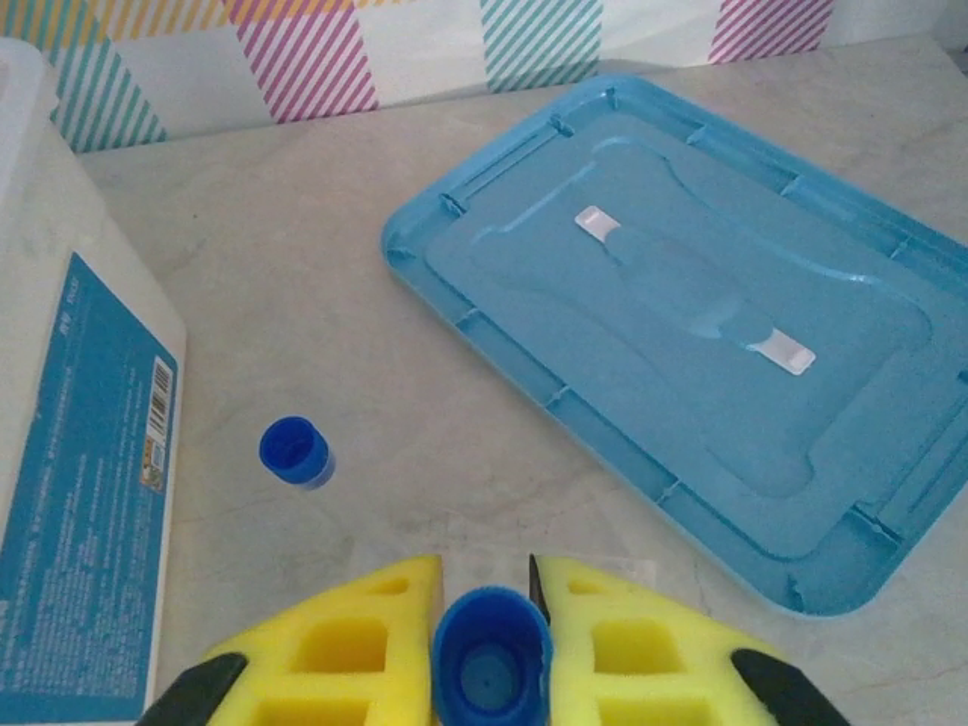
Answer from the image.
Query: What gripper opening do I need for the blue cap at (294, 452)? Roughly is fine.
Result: approximately 14 millimetres
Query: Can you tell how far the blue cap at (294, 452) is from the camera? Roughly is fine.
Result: approximately 150 millimetres
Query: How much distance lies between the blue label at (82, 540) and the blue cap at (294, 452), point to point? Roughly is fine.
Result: approximately 144 millimetres
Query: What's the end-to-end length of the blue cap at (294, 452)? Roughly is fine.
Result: approximately 21 millimetres
